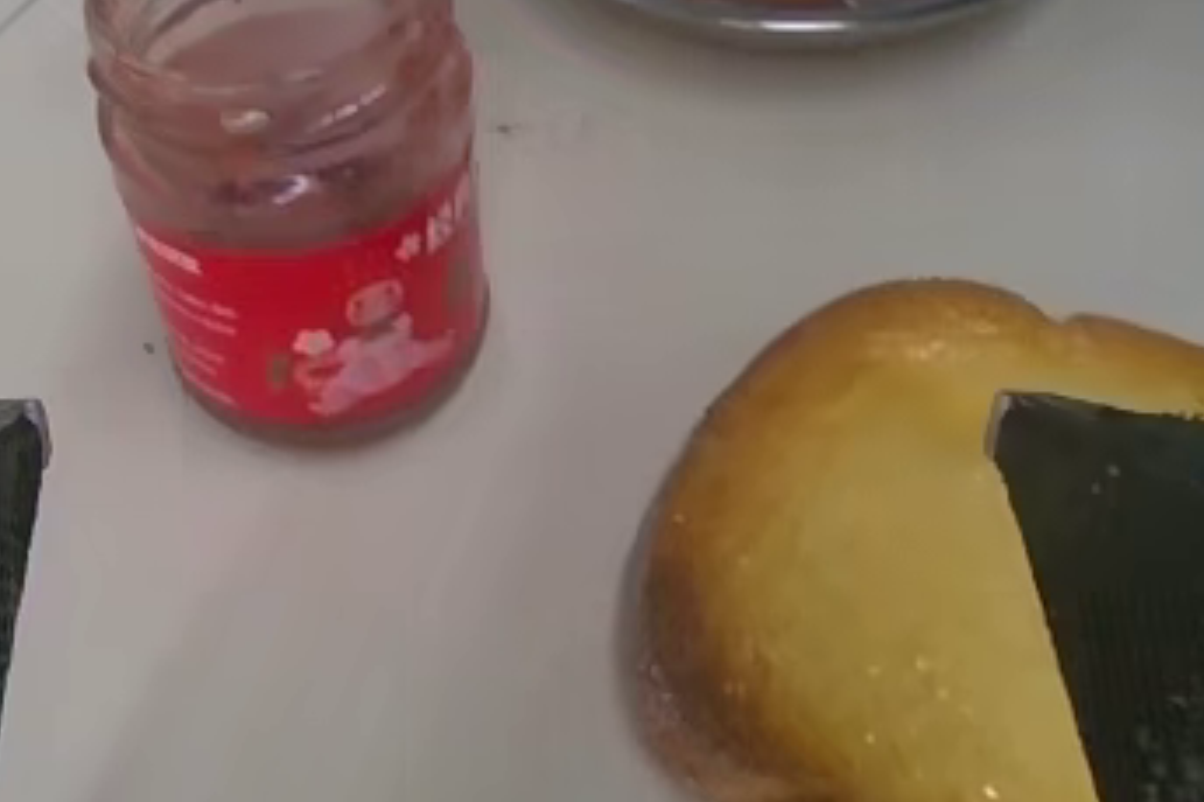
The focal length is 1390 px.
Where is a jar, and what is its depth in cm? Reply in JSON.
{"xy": [355, 117], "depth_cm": 18.8}
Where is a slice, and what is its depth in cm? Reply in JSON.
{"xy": [845, 653], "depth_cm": 18.5}
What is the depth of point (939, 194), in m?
0.265
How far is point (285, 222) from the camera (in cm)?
19.5
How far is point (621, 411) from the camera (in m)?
0.238
